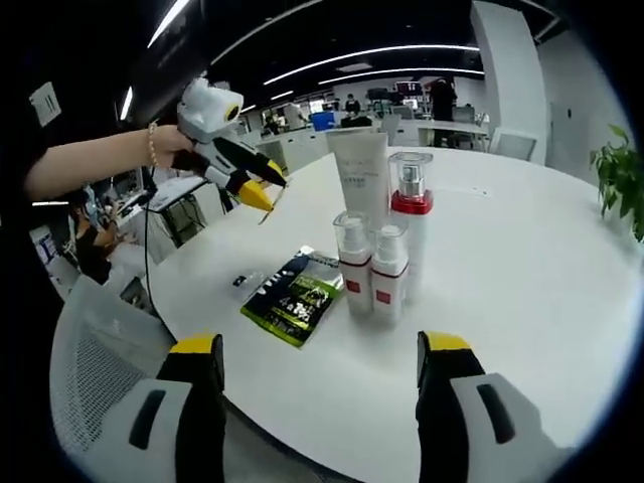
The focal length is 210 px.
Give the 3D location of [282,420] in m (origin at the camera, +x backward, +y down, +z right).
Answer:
(-0.147, 0.169, -0.035)

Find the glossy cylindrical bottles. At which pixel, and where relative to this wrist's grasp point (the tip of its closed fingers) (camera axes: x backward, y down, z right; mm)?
(380, 252), offset (-42, -47, 39)

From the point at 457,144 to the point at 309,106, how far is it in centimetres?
380.9

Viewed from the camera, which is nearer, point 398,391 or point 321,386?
point 398,391

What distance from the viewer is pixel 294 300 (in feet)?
0.908

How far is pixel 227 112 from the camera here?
0.701 feet

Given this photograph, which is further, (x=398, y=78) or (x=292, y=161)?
(x=398, y=78)

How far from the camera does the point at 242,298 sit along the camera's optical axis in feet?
1.002

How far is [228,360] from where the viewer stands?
0.214 m

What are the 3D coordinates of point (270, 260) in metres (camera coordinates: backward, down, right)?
(-0.375, 0.033, -0.089)

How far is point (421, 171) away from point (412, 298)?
0.499 feet

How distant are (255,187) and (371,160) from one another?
150 millimetres

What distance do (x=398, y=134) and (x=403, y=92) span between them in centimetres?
326.6

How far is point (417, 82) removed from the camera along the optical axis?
11.627 feet

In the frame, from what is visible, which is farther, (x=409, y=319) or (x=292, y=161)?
(x=292, y=161)

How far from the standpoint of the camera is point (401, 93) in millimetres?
3849

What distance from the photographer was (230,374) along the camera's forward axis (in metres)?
0.196

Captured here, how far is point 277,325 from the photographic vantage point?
0.249 metres

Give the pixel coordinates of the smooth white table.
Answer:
(523, 272)
